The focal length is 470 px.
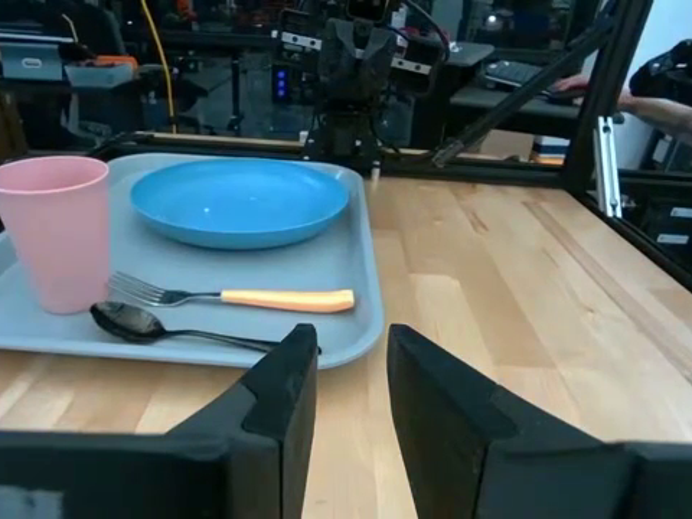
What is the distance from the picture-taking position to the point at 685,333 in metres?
0.407

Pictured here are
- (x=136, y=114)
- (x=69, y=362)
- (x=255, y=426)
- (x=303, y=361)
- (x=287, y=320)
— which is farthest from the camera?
(x=136, y=114)

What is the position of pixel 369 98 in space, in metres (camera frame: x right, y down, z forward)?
(0.030, -0.215, 0.632)

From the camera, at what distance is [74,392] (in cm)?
28.4

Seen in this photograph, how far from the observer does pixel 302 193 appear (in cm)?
57.4

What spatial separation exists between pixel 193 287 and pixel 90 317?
8.7 centimetres

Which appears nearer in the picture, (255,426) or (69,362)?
(255,426)

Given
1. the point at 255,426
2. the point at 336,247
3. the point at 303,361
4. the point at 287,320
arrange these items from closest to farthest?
1. the point at 255,426
2. the point at 303,361
3. the point at 287,320
4. the point at 336,247

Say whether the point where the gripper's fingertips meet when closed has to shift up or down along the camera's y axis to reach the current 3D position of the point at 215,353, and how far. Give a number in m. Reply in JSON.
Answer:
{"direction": "down", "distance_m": 0.041}

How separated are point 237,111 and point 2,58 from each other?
169.3cm

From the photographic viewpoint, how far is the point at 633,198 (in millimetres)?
648

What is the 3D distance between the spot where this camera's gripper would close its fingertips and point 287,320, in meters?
0.268

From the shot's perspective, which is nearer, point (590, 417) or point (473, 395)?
point (473, 395)

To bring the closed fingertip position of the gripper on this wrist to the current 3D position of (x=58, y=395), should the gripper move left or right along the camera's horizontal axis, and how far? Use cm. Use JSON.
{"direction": "left", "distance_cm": 18.4}

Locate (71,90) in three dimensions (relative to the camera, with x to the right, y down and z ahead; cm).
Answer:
(-108.3, -66.8, 175.2)

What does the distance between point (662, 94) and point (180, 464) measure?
0.857 meters

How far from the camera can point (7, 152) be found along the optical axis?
3.008 m

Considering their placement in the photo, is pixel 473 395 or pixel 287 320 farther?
pixel 287 320

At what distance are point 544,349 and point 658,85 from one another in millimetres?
552

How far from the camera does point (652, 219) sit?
2.164 feet

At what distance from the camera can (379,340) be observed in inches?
14.29

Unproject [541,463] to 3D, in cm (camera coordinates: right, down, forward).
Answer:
(1.8, 1.9, 4.5)

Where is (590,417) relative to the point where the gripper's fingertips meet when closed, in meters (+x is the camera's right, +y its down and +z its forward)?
(0.156, 0.082, 0.202)

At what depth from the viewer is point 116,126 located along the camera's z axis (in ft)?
6.950

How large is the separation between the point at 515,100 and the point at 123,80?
65.65 inches

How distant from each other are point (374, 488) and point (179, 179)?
439mm

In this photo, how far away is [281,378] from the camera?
0.253 ft
